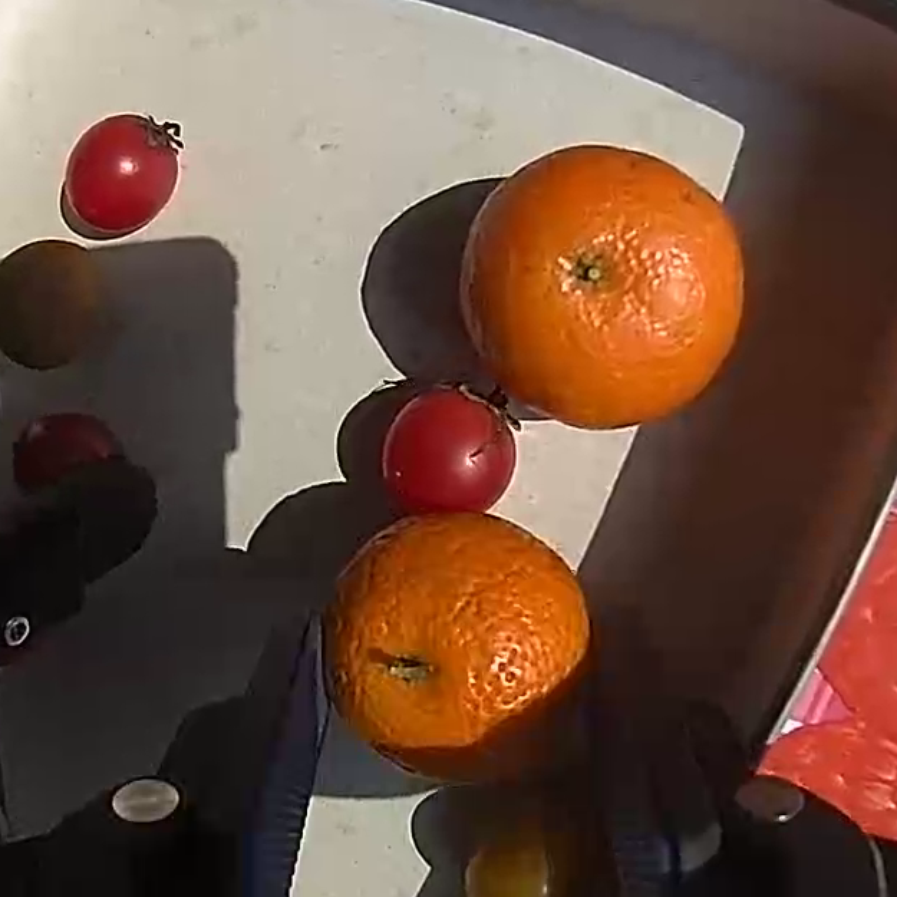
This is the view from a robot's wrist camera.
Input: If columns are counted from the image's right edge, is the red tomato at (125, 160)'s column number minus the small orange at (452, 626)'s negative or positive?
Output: positive
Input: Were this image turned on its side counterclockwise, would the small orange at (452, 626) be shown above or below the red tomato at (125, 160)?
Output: above
